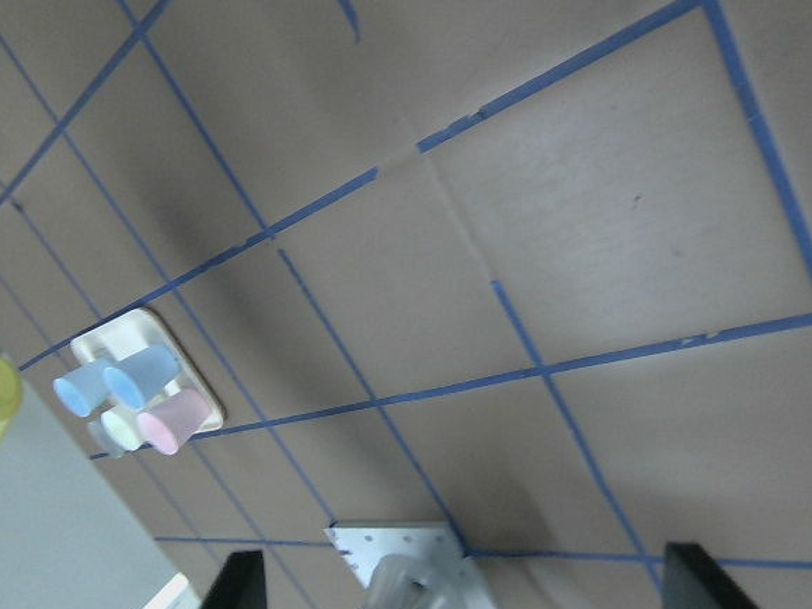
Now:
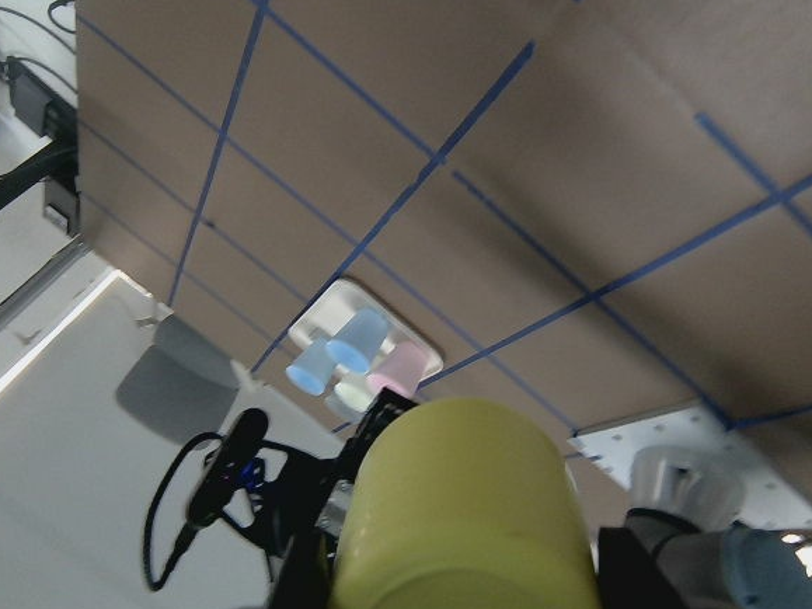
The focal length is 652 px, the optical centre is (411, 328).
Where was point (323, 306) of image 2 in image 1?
[116, 328]
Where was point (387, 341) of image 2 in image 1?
[173, 384]
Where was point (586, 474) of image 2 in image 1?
[332, 564]
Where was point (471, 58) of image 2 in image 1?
[321, 159]
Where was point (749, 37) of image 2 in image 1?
[546, 236]
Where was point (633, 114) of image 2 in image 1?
[444, 261]
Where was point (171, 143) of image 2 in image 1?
[0, 115]
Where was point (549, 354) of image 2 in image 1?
[325, 443]
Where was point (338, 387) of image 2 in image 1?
[105, 416]
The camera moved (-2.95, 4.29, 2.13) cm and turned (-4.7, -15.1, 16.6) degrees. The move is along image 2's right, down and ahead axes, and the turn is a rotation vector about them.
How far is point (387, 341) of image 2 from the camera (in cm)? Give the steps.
In image 1: (173, 384)
Lens distortion: small
With the camera's turn undone = (173, 384) rotated by (4.7, 15.1, -16.6) degrees = (370, 367)
Disparity in y = 367 - 341 = 26 px
Pixels from centre = 367 - 328 = 39 px
Depth = (focal length * move down - pixels from centre * move ahead) / disparity = (652 * 4.29 - 39 * 2.13) / 26 = (2797.08 - 83.07) / 26 = 2714.01 / 26 = 104.4 cm
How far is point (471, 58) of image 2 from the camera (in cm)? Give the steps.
In image 1: (321, 159)
Lens distortion: small
With the camera's turn undone = (321, 159) rotated by (4.7, 15.1, -16.6) degrees = (438, 112)
Disparity in y = 112 - 58 = 54 px
Pixels from centre = 112 - 328 = -216 px
Depth = (focal length * move down - pixels from centre * move ahead) / disparity = (652 * 4.29 - (-216) * 2.13) / 54 = (2797.08 - (-460.08)) / 54 = 3257.16 / 54 = 60.3 cm
